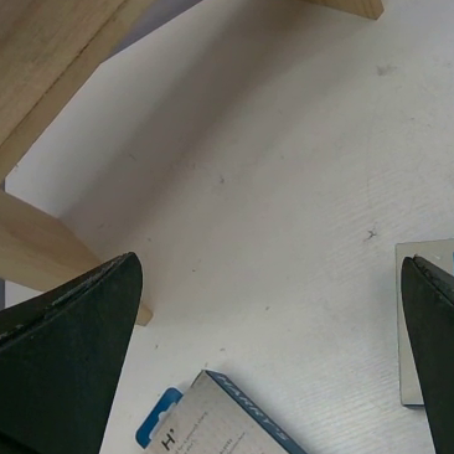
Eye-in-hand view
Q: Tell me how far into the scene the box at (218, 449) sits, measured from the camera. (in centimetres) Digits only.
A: 34.2
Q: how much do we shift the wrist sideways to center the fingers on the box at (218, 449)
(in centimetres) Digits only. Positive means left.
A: +4.4
